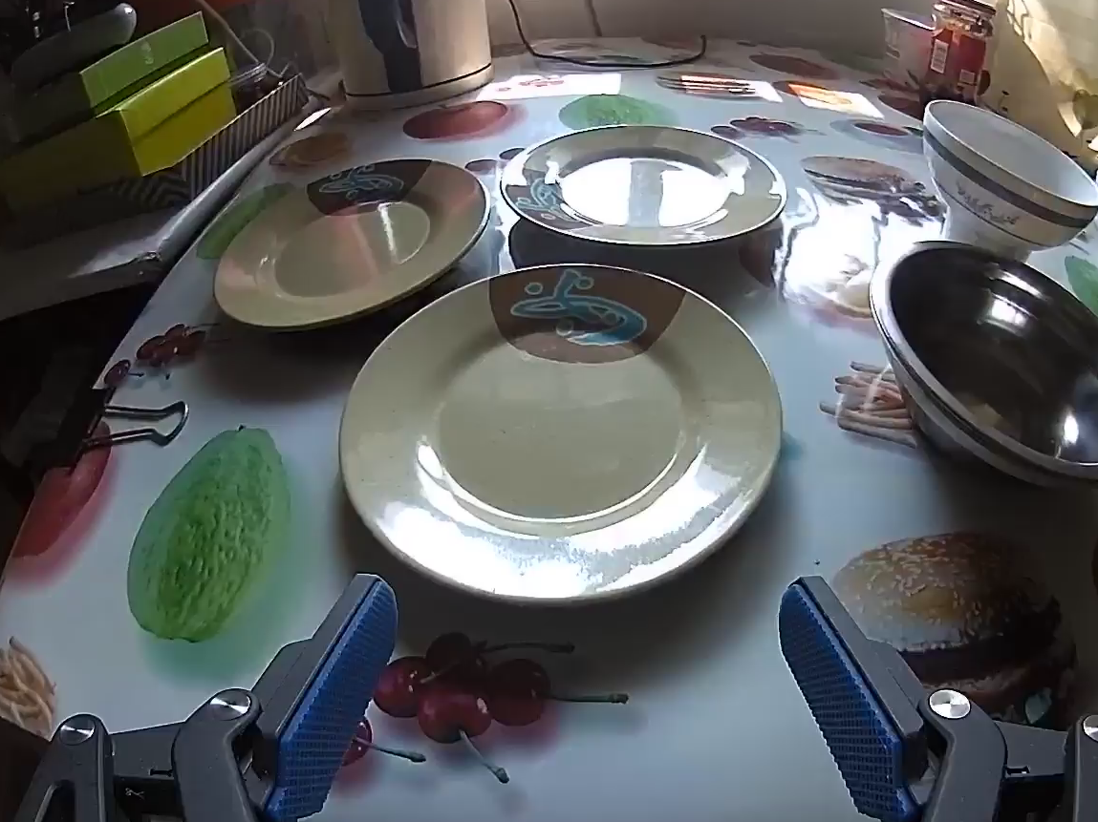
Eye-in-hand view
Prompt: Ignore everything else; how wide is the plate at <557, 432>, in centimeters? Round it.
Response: 15cm

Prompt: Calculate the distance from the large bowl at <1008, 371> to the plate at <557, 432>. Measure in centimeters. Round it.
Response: 20cm

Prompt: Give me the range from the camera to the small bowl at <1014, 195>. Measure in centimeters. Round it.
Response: 20cm

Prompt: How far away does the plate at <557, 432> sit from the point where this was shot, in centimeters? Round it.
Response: 20cm

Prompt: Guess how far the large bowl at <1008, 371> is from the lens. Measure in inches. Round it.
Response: 8in

